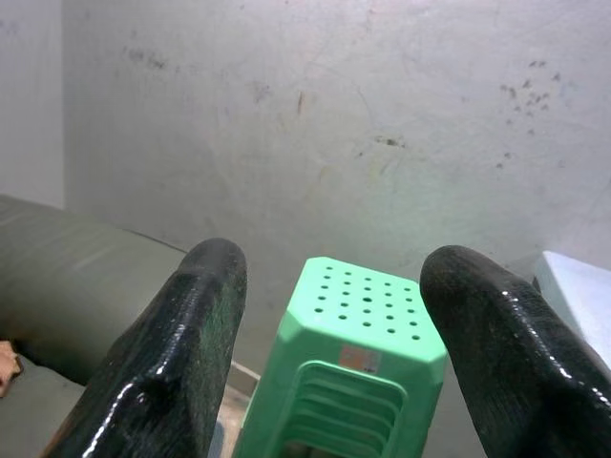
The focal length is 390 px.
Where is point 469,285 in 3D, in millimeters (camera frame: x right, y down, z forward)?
(33, 12, 81)

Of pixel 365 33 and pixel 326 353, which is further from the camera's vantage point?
pixel 365 33

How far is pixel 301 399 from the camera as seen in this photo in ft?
2.065

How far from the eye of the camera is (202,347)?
64 millimetres

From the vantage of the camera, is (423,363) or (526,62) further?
(526,62)

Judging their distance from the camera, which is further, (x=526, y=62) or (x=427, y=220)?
(x=427, y=220)

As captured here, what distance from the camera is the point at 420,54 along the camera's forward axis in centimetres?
77.6

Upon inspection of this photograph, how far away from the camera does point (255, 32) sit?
2.879ft

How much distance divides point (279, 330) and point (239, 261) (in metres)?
0.547

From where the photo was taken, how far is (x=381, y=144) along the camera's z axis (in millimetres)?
841

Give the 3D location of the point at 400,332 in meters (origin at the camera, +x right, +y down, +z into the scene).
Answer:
(0.148, 0.169, 0.629)

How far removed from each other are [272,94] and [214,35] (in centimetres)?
20.4

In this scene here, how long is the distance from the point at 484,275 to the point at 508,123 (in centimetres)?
78.5

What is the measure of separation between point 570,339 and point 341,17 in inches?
34.63

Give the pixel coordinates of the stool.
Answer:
[367, 373]

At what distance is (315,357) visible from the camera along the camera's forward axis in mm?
601

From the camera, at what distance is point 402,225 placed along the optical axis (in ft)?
2.838

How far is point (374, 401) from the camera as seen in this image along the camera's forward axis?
60.9cm
